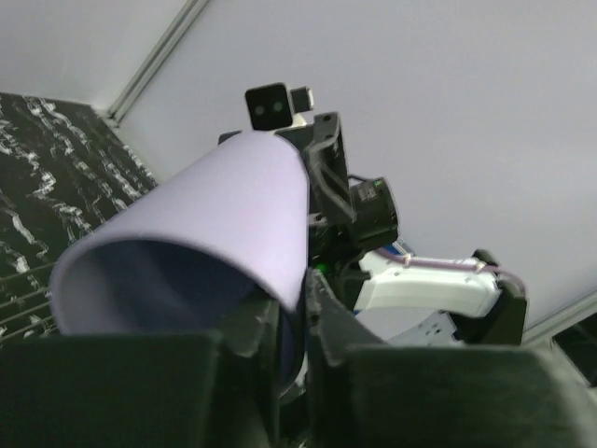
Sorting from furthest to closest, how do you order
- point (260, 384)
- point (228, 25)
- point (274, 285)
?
point (228, 25), point (274, 285), point (260, 384)

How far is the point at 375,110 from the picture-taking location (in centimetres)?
77.6

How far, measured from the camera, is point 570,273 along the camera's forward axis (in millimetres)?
750

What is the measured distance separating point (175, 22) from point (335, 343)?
940 mm

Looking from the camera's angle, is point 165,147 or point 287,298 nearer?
point 287,298

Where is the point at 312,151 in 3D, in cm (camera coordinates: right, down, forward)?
(0.7, -4.5, 21.4)

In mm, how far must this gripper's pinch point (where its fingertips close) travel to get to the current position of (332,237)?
242

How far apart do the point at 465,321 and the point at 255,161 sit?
435 millimetres

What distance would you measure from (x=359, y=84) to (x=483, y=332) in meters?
0.549

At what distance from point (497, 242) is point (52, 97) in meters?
0.986

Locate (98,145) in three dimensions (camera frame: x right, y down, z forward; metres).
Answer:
(-0.426, -0.174, 0.762)

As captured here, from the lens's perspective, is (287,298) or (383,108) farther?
(383,108)

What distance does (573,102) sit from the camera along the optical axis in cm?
68.3

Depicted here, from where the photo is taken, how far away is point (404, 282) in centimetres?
41.9

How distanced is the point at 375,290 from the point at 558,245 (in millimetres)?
558

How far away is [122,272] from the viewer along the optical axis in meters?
0.141

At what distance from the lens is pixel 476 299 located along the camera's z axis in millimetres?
443

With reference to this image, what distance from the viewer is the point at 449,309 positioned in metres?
0.452

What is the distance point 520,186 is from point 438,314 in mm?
391

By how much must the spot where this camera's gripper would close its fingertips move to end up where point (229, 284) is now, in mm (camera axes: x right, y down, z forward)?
(-31, 7, 20)

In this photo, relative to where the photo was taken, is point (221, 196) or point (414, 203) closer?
point (221, 196)

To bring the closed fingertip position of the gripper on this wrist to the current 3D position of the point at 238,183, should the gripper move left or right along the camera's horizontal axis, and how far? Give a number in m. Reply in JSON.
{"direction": "left", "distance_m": 0.021}

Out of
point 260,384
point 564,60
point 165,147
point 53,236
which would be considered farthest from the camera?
point 165,147

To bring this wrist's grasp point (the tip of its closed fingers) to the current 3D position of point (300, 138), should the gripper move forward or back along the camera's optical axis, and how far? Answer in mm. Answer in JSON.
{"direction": "forward", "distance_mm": 166}

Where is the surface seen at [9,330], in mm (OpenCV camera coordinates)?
(-333, 118, 412)

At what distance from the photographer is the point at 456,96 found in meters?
0.732

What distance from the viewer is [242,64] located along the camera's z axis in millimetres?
824
